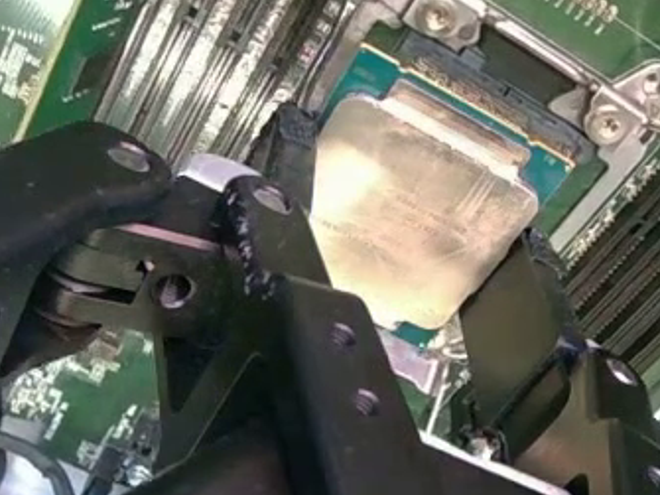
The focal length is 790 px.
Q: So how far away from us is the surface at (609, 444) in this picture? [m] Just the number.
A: 0.095
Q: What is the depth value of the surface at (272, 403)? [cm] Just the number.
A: 8.2
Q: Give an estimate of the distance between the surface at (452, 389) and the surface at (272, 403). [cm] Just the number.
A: 14.9
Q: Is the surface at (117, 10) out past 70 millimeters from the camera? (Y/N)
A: Y
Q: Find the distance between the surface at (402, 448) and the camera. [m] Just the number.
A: 0.075
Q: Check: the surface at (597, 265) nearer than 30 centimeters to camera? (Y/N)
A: Y
